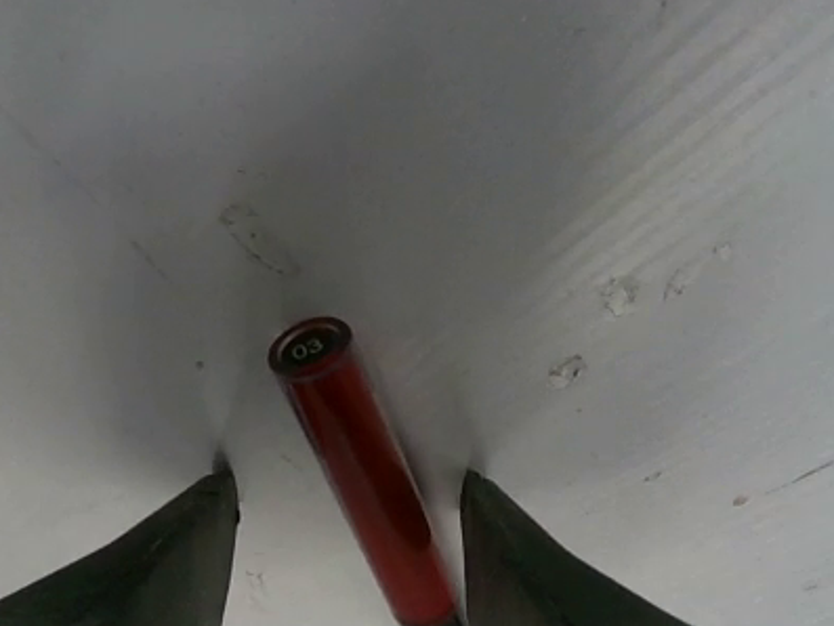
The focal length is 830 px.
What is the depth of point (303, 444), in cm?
13.8
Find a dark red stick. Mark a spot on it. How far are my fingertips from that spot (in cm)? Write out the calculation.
Where the fingertips would meet: pixel (346, 488), depth ≈ 14.9 cm
Dark red stick: pixel (311, 358), depth ≈ 11.8 cm
Forward = object depth − fingertip depth = 11.8 − 14.9 = -3.1 cm
Right of the fingertips ≈ -0.4 cm
Down from the fingertips ≈ -2.2 cm
Distance = √(forward² + right² + down²) = √((-3.1)² + (-0.4)² + (-2.2)²) = 3.8 cm
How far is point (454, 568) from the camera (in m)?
0.161
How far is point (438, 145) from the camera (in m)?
0.102
